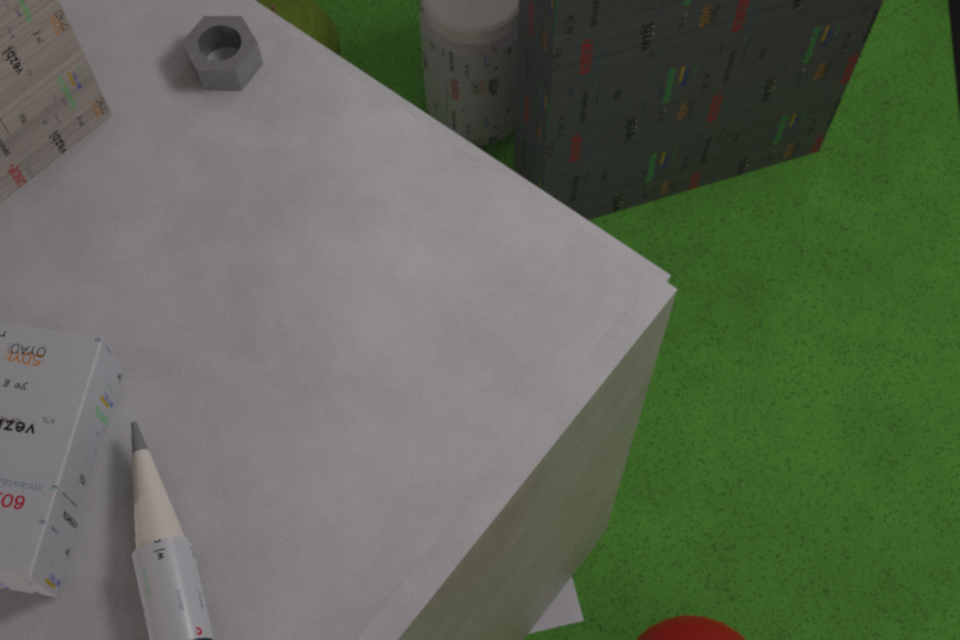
Quick check: width of the nut at <217, 38> in m? No need to be exact. Digits only. Answer: 0.03
